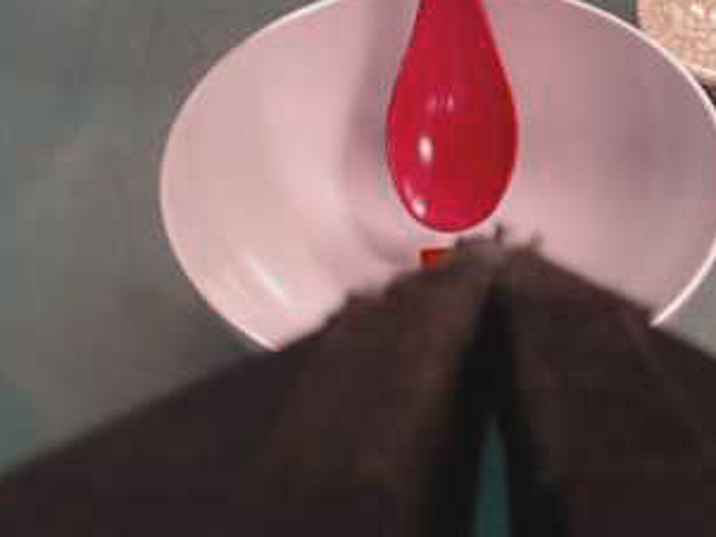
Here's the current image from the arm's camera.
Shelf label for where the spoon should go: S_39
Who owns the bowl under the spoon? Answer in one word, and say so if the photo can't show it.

Unknown

How far off is point x=346, y=131 from the spot at x=272, y=165? Round it. Answer in a sentence.

Taking depth into account, the spot at x=272, y=165 and point x=346, y=131 are 3 cm apart.

Give me the range from the camera to the spot at x=272, y=165. Round it. Answer in a sentence.

Looking through the camera, the spot at x=272, y=165 is about 44 cm away.

Quick one: depth of point x=170, y=357? Round it. Tell me briefly.

From the lens, point x=170, y=357 is about 44 cm away.

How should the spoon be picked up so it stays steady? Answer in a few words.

Grip it firmly by the handle.

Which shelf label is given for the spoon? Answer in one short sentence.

The spoon should go to shelf S_39.

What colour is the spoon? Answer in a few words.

Bright red.

